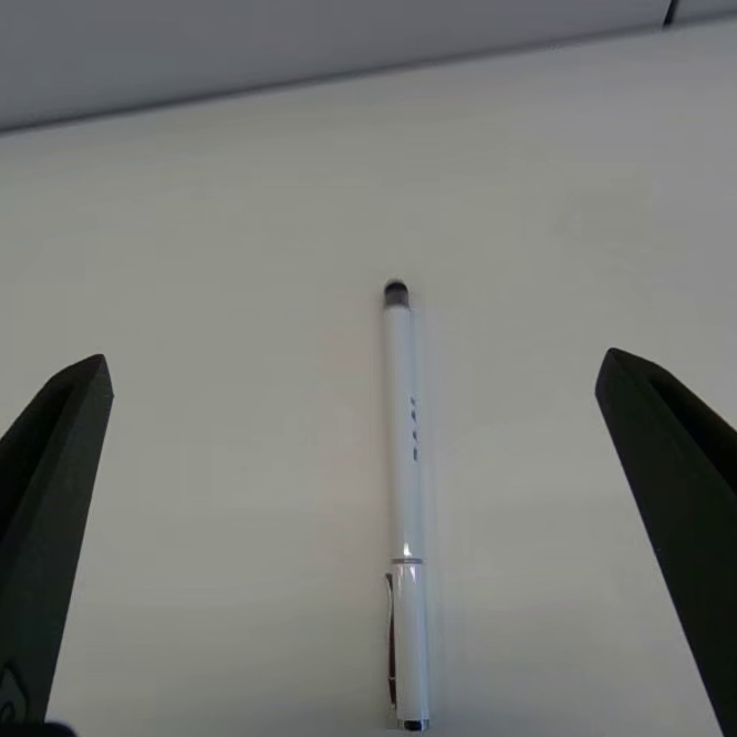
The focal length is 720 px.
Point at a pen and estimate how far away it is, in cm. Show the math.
Position in the image: (406, 509)
Opposite edges: (401, 281), (410, 730)
Apparent size = √((410 - 401)² + (730 - 281)²) = 449 px
True size ≈ 14.3 cm
Distance from the camera = focal length · true size / apparent size = 720 · 14.3 / 449 = 22.9 cm
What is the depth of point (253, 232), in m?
0.268
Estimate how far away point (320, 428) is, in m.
0.242
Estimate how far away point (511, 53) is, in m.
0.268
